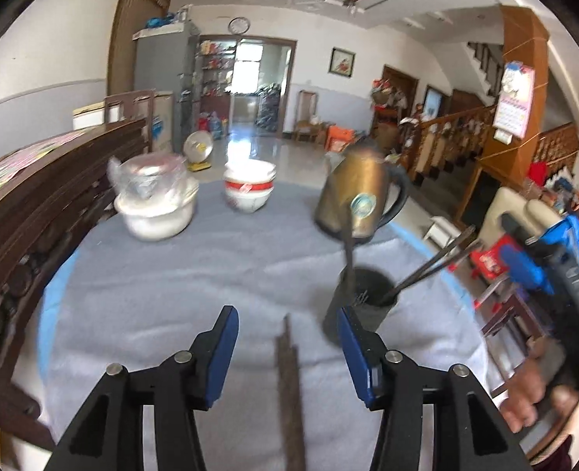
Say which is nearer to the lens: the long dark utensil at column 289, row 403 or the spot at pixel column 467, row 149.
the long dark utensil at column 289, row 403
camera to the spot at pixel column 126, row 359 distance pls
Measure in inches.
8.8 in
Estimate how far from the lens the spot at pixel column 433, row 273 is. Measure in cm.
24.1 cm
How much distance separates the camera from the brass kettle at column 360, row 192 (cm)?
47.0 cm
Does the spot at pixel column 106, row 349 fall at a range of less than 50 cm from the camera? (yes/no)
yes
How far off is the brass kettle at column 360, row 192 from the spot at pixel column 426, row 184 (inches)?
111.9 in
